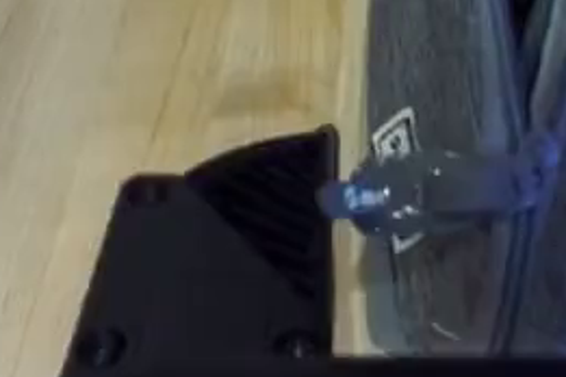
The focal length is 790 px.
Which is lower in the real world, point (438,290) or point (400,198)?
point (438,290)

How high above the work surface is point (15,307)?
approx. 0.0cm

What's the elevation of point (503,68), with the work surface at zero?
approx. 9.9cm

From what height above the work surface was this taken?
approx. 25.4cm

